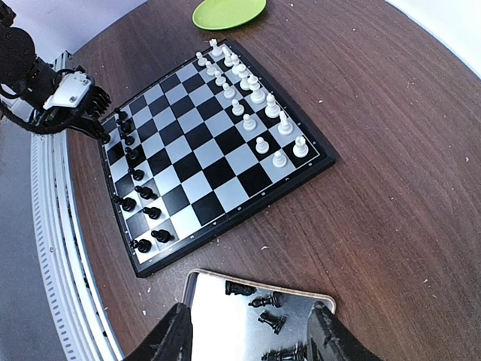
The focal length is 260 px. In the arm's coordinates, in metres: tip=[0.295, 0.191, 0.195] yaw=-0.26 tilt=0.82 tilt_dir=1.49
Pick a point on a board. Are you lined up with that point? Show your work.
Board: at (207, 176)
Spot straight below the gripper: (279, 291)
Gap right in the picture ~ -0.080 m
Gap up in the picture ~ 0.136 m
Picture right, in the arm's axes = (cos(yaw), sin(yaw)) = (cos(-0.26), sin(-0.26)) = (0.966, -0.257)
Picture up, in the arm's axes = (-sin(yaw), cos(yaw)) = (0.257, 0.966)
Move = gap right * picture right + gap up * picture up = -0.080 * (0.966, -0.257) + 0.136 * (0.257, 0.966) = (-0.042, 0.152) m
Target = tip + move = (0.295, 0.191) + (-0.042, 0.152) = (0.253, 0.343) m
Length of the move = sqrt((-0.042)**2 + 0.152**2) = 0.158 m
Lined up (within 0.02 m)? 0.158 >= 0.02, so no
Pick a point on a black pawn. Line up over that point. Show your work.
Black pawn: at (152, 212)
Spot straight below the gripper: (279, 291)
Gap right in the picture ~ -0.149 m
Gap up in the picture ~ 0.092 m
Picture right, in the arm's axes = (cos(yaw), sin(yaw)) = (cos(-0.26), sin(-0.26)) = (0.966, -0.257)
Picture up, in the arm's axes = (-sin(yaw), cos(yaw)) = (0.257, 0.966)
Move = gap right * picture right + gap up * picture up = -0.149 * (0.966, -0.257) + 0.092 * (0.257, 0.966) = (-0.120, 0.127) m
Target = tip + move = (0.295, 0.191) + (-0.120, 0.127) = (0.175, 0.318) m
Length of the move = sqrt((-0.120)**2 + 0.127**2) = 0.175 m
Lined up to begin with (within 0.02 m)? 0.175 >= 0.02, so no
